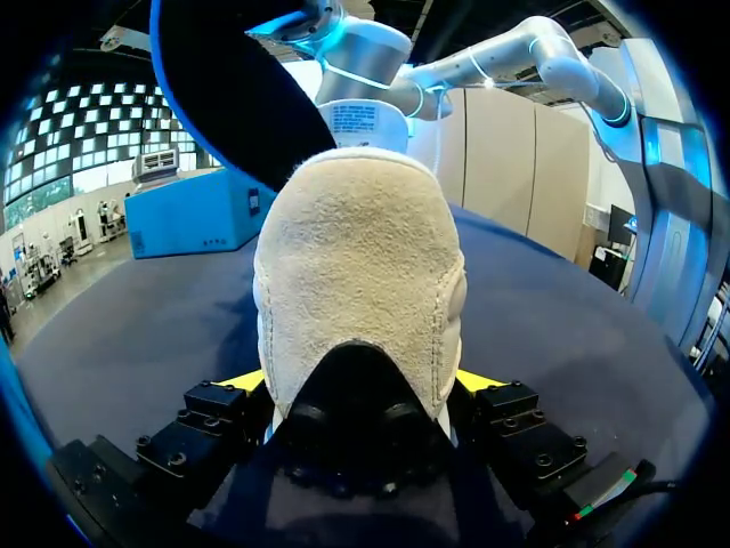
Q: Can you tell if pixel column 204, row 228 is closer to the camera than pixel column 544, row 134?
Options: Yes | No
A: Yes
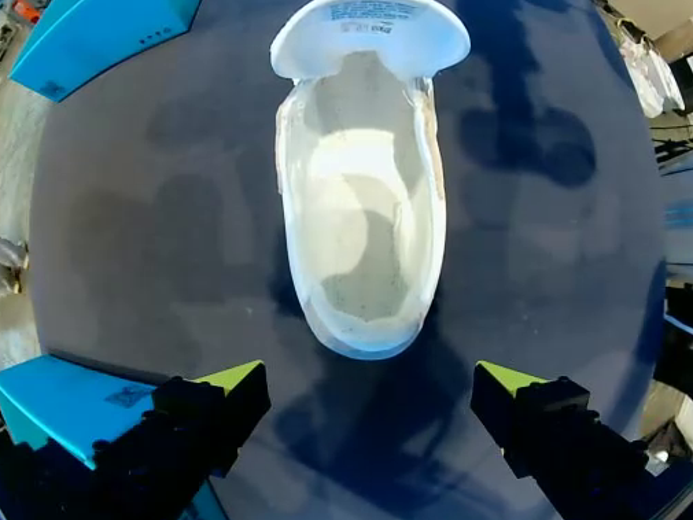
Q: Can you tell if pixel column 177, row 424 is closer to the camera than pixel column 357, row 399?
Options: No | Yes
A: Yes
